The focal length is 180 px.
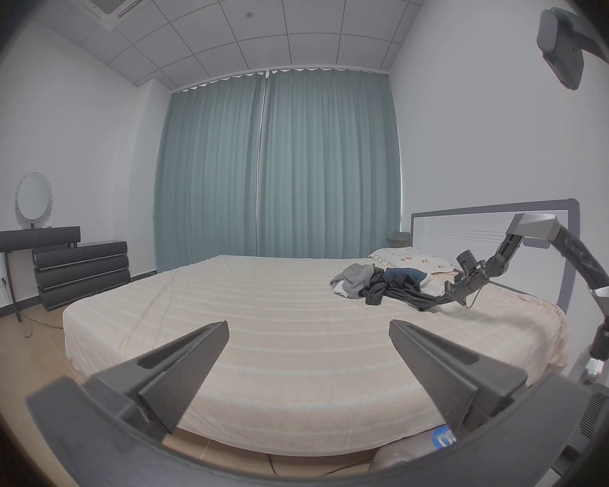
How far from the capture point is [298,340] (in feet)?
1.472

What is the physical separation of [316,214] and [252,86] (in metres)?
1.994

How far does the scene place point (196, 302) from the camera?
0.628 metres

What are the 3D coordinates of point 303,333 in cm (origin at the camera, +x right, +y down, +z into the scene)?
(-0.3, 26.5, 48.2)

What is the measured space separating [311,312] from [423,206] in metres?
1.485

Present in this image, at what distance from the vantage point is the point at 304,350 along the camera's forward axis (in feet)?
1.337

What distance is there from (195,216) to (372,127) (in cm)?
247.2

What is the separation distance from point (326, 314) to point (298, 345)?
0.194 metres

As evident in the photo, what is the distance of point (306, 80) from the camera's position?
1.771 m

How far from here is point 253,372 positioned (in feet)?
1.064

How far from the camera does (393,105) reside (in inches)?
69.08

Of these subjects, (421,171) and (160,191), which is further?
(160,191)

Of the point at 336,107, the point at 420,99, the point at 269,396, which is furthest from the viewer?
the point at 336,107

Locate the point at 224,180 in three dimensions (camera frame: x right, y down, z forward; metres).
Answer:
(-0.978, -0.759, 1.954)

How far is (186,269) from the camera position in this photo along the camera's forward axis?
1090mm

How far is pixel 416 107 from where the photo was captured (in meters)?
1.288

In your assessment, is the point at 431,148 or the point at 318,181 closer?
the point at 431,148

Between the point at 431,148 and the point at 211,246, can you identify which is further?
the point at 211,246

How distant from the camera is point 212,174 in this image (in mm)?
1954

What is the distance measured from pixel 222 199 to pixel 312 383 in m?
2.118

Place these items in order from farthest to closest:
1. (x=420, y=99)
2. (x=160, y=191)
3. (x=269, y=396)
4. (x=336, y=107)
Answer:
(x=160, y=191) > (x=336, y=107) > (x=420, y=99) > (x=269, y=396)

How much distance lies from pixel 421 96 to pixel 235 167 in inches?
85.32

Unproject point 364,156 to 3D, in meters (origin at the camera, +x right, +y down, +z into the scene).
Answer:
(0.699, -1.014, 1.857)
